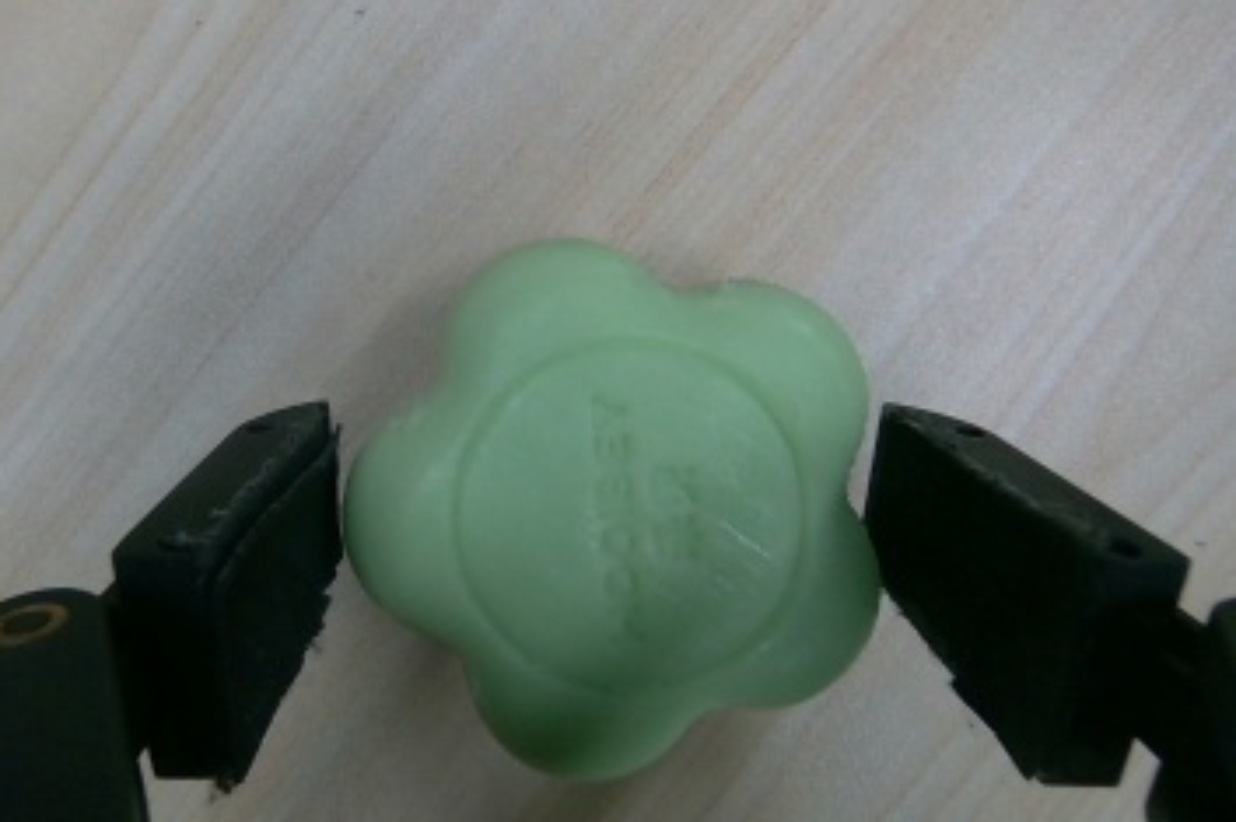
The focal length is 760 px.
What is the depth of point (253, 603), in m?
0.070
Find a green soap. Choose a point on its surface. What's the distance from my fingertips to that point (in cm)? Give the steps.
Where the fingertips would meet: at (600, 453), depth: about 11.4 cm
Green soap: at (603, 529), depth: about 8.3 cm
Ahead = object depth - fingertip depth = 8.3 - 11.4 = -3.1 cm
Right of the fingertips: about -0.2 cm
Down from the fingertips: about 0.6 cm
Total distance = sqrt(ahead^2 + right^2 + down^2) = sqrt((-3.1)^2 + (-0.2)^2 + 0.6^2) = 3.2 cm
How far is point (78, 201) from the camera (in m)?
0.118
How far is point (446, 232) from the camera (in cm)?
11.8
